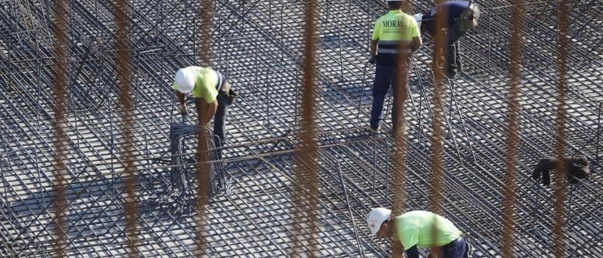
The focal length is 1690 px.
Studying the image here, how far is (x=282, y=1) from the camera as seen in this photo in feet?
59.9

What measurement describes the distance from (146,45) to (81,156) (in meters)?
2.56

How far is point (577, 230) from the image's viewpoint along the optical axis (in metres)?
13.9

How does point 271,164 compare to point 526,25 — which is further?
point 526,25

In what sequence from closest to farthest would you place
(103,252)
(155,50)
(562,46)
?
(562,46), (103,252), (155,50)

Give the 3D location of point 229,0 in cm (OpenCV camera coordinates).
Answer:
(-76, -137, 1794)

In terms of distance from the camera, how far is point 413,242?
12.0 metres

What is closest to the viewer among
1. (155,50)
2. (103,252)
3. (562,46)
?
(562,46)

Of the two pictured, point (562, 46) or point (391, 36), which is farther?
point (391, 36)

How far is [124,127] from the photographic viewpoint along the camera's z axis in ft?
26.0

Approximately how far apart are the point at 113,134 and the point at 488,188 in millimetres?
3537

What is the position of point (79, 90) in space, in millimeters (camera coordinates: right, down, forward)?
(-2155, -371, 16389)

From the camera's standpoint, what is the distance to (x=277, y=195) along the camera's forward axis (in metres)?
14.5

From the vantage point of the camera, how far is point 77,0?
18.3 metres

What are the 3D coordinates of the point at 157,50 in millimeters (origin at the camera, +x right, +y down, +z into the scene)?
(-1445, -787, 16890)

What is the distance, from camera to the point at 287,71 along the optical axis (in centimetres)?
1695

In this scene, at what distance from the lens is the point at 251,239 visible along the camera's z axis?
13695mm

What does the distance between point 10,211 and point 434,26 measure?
445 cm

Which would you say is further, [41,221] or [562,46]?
[41,221]

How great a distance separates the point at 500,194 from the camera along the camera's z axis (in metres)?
14.6

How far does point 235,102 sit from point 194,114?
0.71 meters

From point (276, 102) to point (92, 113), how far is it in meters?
1.79

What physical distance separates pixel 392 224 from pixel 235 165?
10.1 ft
